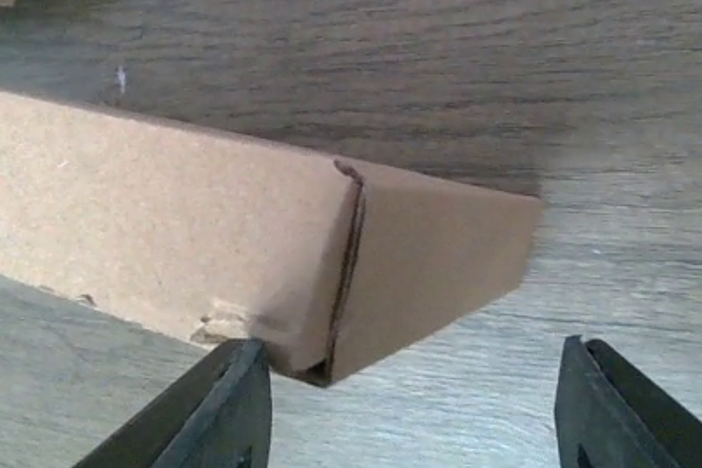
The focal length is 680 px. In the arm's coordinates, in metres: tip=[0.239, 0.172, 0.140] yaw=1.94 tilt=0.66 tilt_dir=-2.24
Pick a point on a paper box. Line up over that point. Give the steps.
Paper box: at (200, 234)
Spot straight below the gripper: (559, 289)
Gap right in the picture ≈ -0.031 m
Gap up in the picture ≈ 0.020 m
Picture right, in the arm's axes = (cos(yaw), sin(yaw)) = (cos(1.94), sin(1.94)) = (-0.361, 0.933)
Picture up, in the arm's axes = (-sin(yaw), cos(yaw)) = (-0.933, -0.361)
Move = gap right · picture right + gap up · picture up = -0.031 · (-0.361, 0.933) + 0.020 · (-0.933, -0.361) = (-0.007, -0.036) m
New position = tip + move = (0.239, 0.172) + (-0.007, -0.036) = (0.232, 0.136) m
Distance to move = √((-0.007)² + (-0.036)²) = 0.037 m
Lined up before the move (within 0.02 m)? 0.037 ≥ 0.02, so no
